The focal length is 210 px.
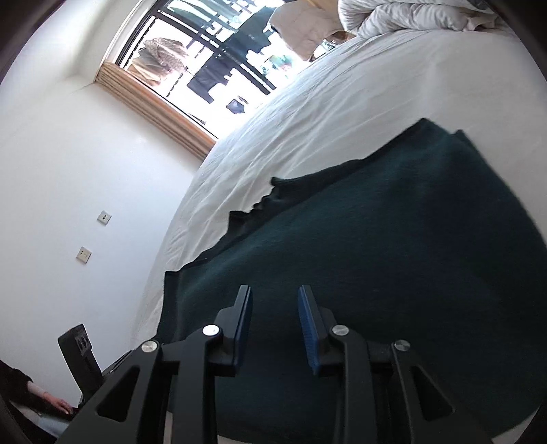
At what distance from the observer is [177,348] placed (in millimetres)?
70

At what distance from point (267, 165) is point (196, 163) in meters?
2.108

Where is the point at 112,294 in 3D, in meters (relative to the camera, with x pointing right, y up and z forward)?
(-1.009, -0.376, 0.991)

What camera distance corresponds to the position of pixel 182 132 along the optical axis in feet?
6.465

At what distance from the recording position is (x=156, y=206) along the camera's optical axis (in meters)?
1.537

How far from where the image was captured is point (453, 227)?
102mm

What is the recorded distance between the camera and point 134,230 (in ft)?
4.259

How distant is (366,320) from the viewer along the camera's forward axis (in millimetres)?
116

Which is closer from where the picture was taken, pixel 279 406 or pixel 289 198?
pixel 279 406

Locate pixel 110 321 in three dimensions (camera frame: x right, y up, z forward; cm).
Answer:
(-99.1, -52.6, 90.4)

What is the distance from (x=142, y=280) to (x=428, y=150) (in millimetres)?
1526

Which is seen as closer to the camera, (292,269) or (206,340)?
(206,340)

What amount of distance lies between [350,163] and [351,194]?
0.049 metres

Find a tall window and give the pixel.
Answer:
(212, 65)

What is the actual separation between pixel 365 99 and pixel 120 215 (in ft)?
5.265

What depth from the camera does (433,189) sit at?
0.408ft

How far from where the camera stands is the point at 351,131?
269 millimetres

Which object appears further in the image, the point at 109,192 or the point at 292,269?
the point at 109,192
